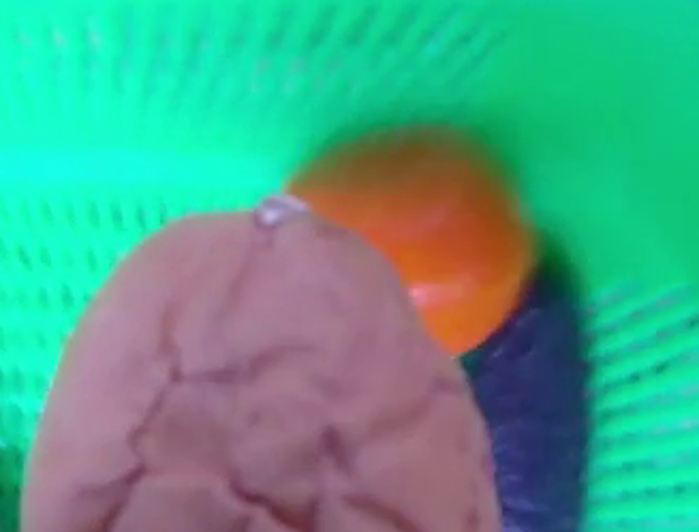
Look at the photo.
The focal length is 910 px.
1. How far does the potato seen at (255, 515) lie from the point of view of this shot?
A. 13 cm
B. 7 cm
B
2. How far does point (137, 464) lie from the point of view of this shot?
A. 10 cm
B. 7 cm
B
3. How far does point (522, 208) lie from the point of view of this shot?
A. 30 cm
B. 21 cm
B
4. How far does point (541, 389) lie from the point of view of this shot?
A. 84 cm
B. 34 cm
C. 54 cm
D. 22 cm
D
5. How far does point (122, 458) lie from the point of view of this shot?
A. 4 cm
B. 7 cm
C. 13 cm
B
